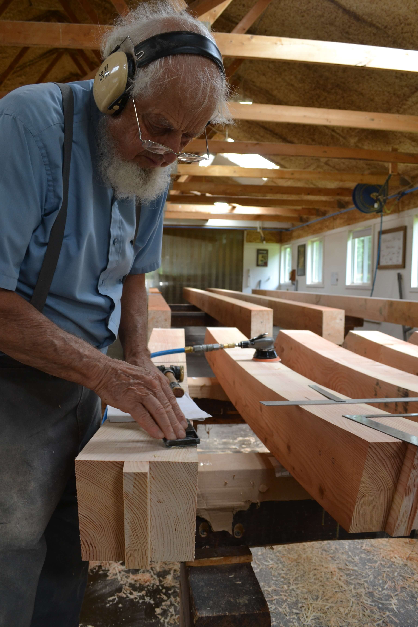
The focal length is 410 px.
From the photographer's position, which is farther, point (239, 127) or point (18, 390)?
point (239, 127)

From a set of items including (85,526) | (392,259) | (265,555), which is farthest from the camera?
(392,259)

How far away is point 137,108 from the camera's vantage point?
1.11 metres

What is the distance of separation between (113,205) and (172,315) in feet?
9.60

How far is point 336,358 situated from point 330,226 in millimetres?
8595

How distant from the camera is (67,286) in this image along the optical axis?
1.10 metres

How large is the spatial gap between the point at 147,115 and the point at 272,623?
179 centimetres

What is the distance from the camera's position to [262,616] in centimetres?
94

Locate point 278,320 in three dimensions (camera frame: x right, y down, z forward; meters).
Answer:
(0.60, 0.06, 3.54)

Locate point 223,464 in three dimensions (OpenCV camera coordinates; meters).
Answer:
(0.04, 0.44, 1.19)

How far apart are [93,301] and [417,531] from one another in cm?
104

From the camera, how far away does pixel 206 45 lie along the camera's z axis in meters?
1.07

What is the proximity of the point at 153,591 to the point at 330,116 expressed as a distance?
4.62 meters

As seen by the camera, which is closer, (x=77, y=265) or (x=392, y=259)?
(x=77, y=265)

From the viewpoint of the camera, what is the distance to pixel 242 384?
1.55 metres

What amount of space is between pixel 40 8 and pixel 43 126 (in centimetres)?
755

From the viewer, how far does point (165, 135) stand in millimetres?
1156

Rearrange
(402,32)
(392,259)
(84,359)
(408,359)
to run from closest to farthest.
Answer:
1. (84,359)
2. (408,359)
3. (402,32)
4. (392,259)

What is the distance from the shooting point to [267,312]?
2439 millimetres

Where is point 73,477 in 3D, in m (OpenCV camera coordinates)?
(-0.45, 0.54, 1.37)

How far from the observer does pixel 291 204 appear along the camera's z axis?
364 inches

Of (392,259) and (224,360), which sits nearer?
(224,360)

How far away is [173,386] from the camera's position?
1263mm
